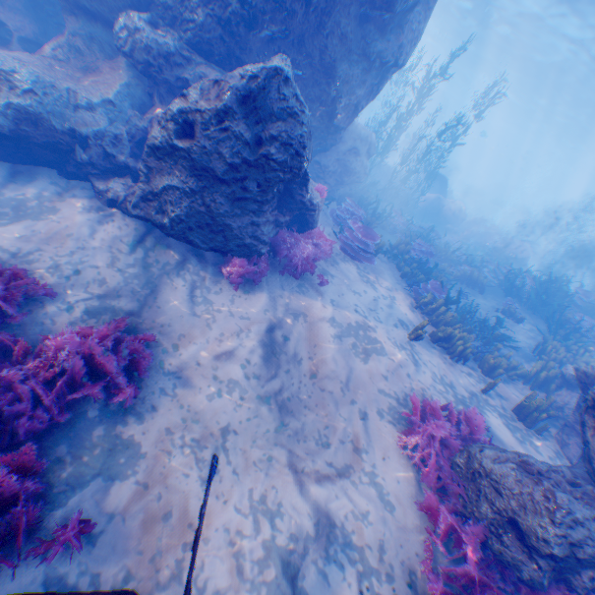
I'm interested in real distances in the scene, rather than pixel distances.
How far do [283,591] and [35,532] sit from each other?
2.71 metres

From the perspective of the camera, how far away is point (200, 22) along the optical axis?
6663 millimetres

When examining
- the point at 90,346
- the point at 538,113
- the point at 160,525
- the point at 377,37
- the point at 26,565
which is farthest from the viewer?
the point at 538,113

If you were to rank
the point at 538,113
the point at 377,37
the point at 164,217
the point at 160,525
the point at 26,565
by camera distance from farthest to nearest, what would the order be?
the point at 538,113 → the point at 377,37 → the point at 164,217 → the point at 160,525 → the point at 26,565

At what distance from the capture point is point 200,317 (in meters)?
6.02

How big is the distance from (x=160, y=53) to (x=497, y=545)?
426 inches

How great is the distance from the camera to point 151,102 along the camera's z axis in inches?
295

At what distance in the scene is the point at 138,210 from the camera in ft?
20.2

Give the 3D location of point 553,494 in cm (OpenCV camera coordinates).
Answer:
(347, 268, 429)

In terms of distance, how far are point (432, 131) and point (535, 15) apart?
28.2 m

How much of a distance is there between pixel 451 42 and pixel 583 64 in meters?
17.4

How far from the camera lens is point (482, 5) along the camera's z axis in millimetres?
23706

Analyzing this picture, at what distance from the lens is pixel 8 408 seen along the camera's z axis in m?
3.48

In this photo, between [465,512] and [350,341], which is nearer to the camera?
[465,512]

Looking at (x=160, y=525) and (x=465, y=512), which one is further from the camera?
(x=465, y=512)

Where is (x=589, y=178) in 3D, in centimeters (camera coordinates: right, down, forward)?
(4983, -2026, 5482)

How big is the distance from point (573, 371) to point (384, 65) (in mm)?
8901

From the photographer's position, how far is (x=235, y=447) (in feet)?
15.0

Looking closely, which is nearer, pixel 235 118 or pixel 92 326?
pixel 92 326

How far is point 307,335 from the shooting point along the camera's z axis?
666 cm

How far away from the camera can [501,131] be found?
215ft

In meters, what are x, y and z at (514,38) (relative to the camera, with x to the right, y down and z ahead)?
(17.09, -20.34, 25.35)

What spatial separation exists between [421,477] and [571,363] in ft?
29.1
